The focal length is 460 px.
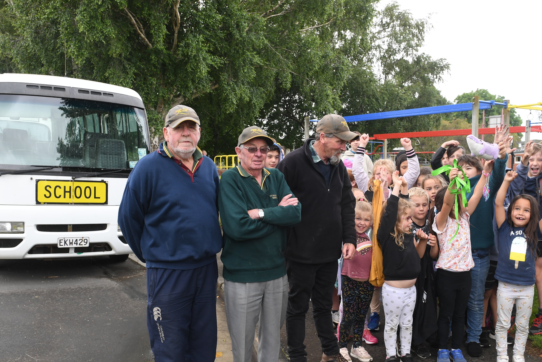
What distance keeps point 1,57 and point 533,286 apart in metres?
23.1

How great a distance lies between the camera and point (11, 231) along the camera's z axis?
6.25 m

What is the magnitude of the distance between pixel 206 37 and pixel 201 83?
57.7 inches

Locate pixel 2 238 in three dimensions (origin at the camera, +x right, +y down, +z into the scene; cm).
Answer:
(-351, 77, 628)

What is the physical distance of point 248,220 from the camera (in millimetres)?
3017

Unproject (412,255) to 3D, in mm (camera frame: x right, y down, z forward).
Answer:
(1179, 619, 3769)

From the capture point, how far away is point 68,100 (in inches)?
274

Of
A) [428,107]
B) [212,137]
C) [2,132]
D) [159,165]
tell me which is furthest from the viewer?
[212,137]

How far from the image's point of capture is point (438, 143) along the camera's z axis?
134 feet

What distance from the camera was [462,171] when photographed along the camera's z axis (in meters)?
3.85

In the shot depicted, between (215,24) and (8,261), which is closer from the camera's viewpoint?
(8,261)

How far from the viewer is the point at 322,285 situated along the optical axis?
3.64 metres

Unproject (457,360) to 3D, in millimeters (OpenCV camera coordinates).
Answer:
(1580, 1523, 3760)

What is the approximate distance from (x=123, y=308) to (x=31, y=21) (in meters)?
13.0

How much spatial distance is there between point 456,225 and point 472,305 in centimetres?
78

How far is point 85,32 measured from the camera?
12.7 metres

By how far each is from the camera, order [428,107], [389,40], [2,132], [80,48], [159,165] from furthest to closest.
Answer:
[389,40] → [428,107] → [80,48] → [2,132] → [159,165]

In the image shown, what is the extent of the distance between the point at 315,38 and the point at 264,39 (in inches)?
115

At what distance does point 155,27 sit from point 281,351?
11590 mm

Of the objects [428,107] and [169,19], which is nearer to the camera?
[169,19]

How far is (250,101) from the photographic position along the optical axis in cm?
1815

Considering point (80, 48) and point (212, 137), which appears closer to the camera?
point (80, 48)

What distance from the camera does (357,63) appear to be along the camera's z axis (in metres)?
32.6
